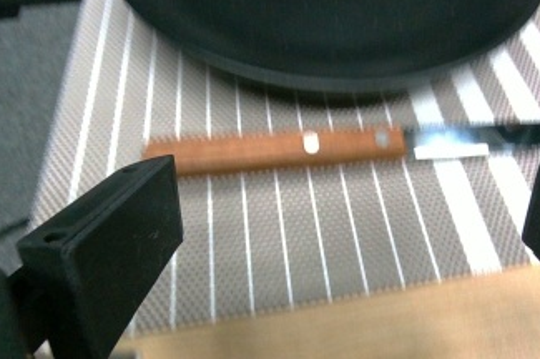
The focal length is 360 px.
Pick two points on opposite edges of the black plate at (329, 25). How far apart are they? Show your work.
Actual size ≈ 14.6 cm
Opposite edges: (155, 27), (519, 27)
Size in the image = 519 − 155 = 364 px
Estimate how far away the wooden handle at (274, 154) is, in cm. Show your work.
Actual size ≈ 1.2 cm
Opposite edges: (273, 135), (275, 166)
Size in the image = √((275 − 273)² + (166 − 135)²) = 31 px
Distance from the camera = focal length × actual size / size in the image = 360 × 1.2 / 31 = 13.9 cm
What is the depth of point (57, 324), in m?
0.057
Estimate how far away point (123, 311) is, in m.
0.067
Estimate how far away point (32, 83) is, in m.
0.929
